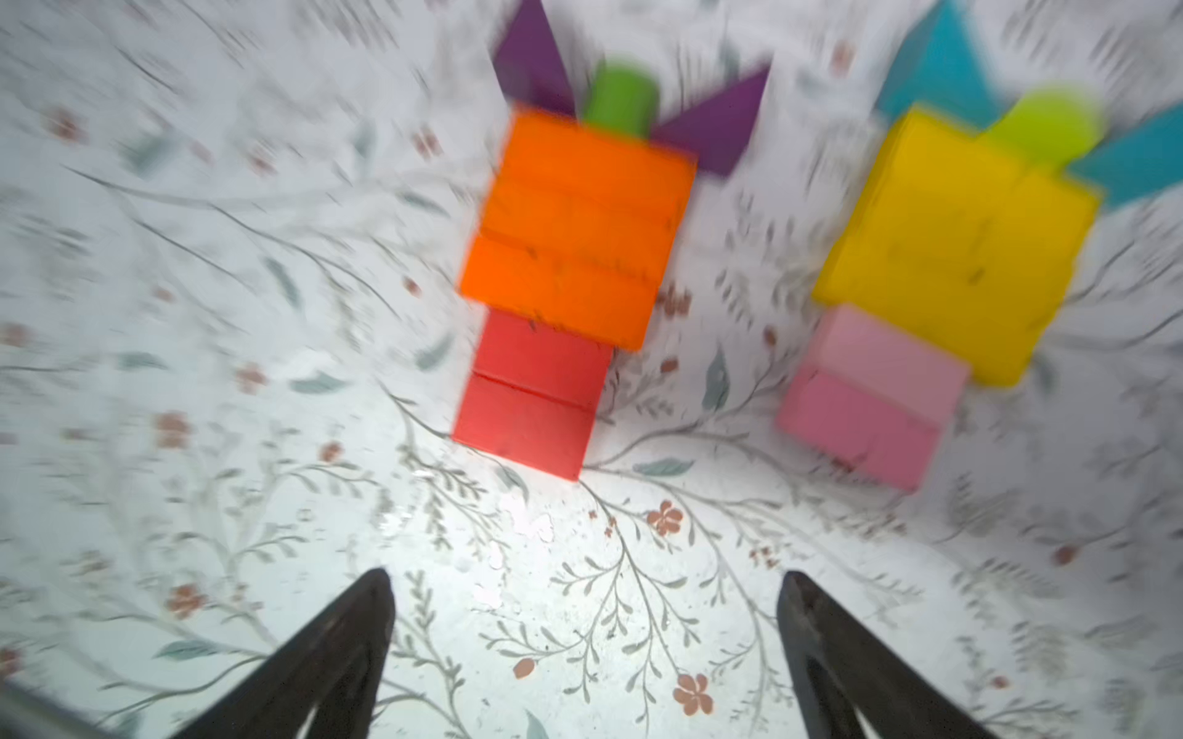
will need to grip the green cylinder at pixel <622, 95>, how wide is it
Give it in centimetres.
3.3 centimetres
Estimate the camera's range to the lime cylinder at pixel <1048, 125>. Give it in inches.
6.7 inches
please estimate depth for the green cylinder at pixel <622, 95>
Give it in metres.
0.192 metres
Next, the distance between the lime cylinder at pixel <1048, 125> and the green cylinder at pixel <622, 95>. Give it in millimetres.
177 millimetres
